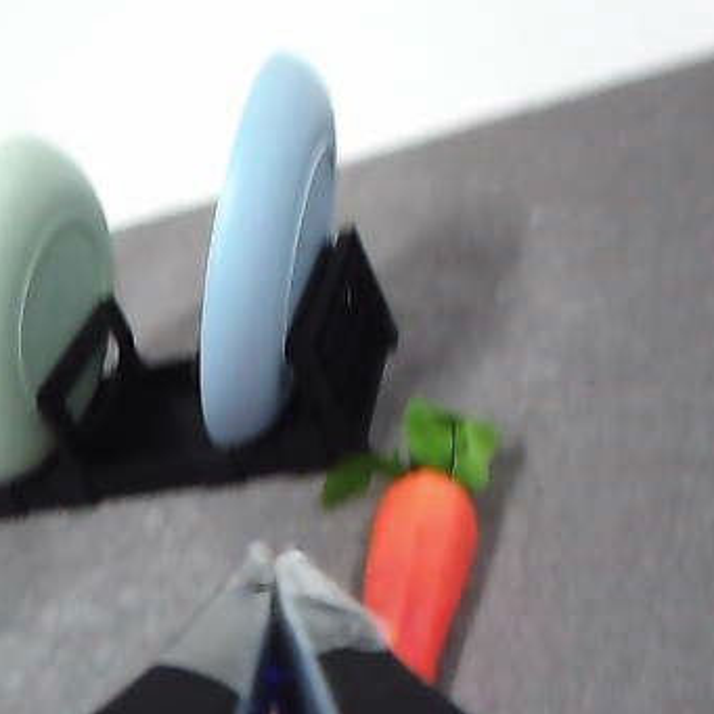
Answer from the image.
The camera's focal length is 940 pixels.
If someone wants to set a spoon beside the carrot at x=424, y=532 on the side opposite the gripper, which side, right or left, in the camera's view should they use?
right
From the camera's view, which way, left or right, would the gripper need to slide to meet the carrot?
right
